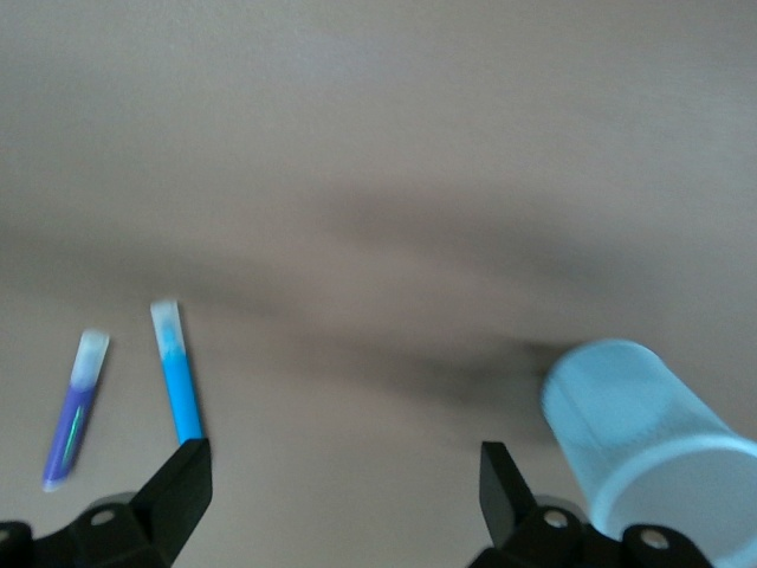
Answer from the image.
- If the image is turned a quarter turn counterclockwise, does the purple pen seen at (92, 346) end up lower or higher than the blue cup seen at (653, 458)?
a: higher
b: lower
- b
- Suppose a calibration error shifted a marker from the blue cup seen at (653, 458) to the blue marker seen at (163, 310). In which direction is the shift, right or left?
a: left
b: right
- a
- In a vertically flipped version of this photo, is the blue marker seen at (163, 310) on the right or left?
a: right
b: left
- b
